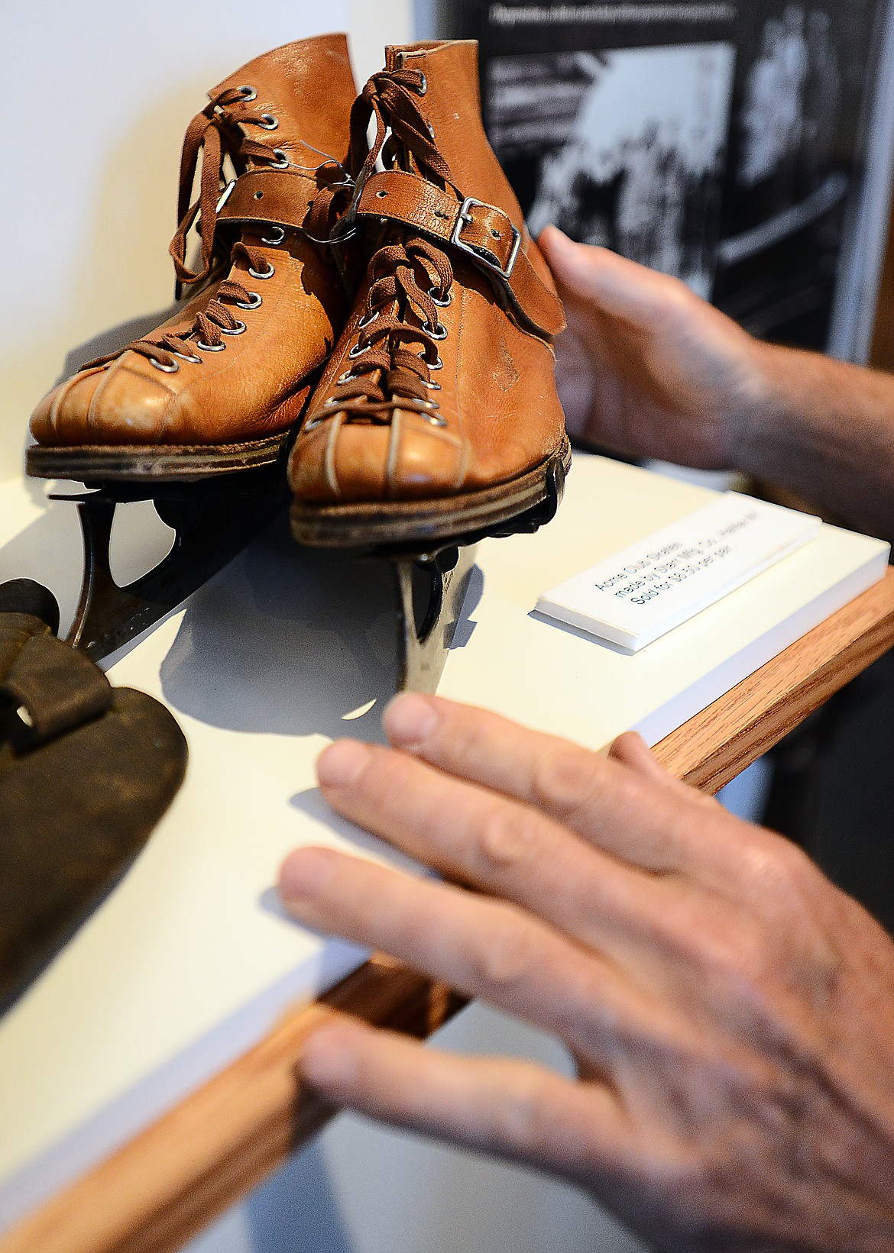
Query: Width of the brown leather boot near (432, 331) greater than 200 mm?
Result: nope
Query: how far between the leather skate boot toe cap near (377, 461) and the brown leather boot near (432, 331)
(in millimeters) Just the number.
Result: 87
